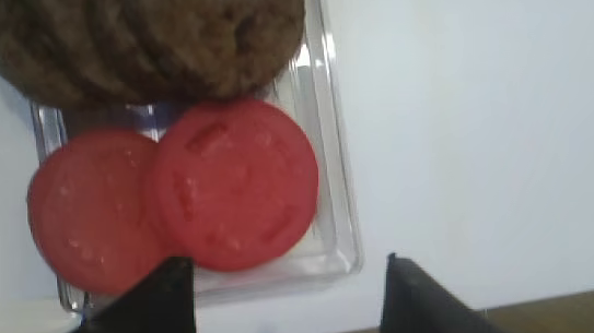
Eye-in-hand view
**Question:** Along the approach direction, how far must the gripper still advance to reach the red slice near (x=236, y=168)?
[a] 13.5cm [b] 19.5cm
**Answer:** a

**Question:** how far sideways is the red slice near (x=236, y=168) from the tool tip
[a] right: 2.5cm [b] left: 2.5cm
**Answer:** b

